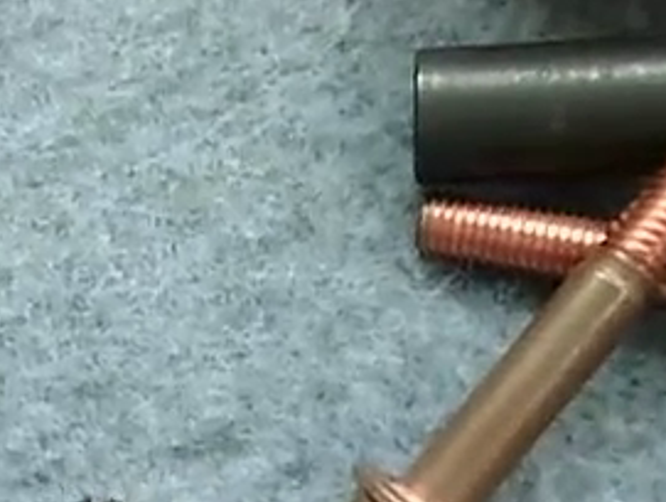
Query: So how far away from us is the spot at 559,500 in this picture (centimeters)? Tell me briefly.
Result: Looks like 14.8 centimeters.
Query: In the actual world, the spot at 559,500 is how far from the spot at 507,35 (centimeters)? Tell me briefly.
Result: Roughly 6.6 centimeters in a straight line.
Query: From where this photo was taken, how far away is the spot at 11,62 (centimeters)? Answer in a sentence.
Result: It's about 17.4 centimeters away.
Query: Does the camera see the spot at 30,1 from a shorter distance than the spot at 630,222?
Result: no
